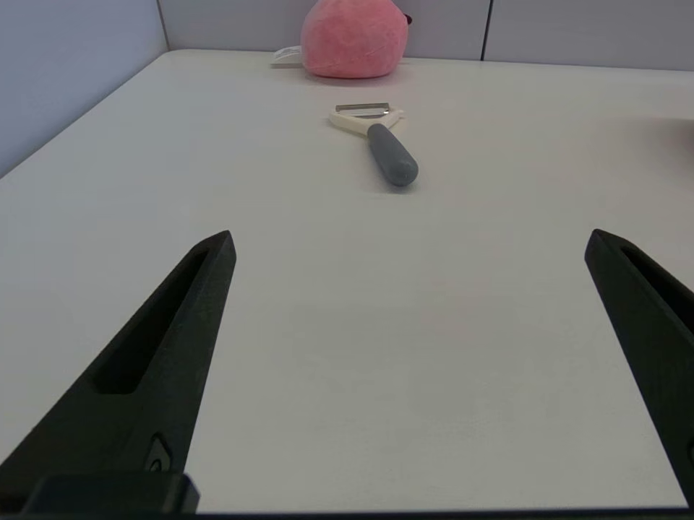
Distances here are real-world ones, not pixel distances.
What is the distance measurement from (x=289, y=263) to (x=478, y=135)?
0.235 metres

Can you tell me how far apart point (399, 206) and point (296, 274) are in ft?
0.318

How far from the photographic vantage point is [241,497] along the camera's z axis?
0.585 feet

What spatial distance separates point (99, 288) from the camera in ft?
0.889

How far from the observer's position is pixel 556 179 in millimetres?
356

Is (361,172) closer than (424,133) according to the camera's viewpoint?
Yes

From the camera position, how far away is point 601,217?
31.4cm

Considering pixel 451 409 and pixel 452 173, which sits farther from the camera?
pixel 452 173

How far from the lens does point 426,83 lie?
525 mm

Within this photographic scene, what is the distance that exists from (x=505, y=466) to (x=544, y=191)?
0.744ft

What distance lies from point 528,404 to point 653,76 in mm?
545

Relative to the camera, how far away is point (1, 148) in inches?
15.14

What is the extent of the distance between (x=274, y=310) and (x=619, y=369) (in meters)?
0.177

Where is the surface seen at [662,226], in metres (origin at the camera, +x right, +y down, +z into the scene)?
(0.218, -0.023, 0.305)

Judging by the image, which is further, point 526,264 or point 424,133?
point 424,133

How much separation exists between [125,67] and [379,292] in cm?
44.8

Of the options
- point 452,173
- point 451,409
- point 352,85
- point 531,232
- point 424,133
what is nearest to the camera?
point 451,409

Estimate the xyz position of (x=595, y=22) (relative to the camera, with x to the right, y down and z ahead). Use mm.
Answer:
(307, -295, 556)

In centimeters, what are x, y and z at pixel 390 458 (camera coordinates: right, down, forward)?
(1.8, 8.1, 18.8)

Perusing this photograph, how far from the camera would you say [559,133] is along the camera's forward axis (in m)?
0.423

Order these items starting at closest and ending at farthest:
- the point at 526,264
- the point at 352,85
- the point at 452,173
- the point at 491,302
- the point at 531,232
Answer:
the point at 491,302 → the point at 526,264 → the point at 531,232 → the point at 452,173 → the point at 352,85

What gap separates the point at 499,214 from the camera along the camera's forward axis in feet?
1.049

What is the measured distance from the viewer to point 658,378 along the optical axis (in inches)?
3.40
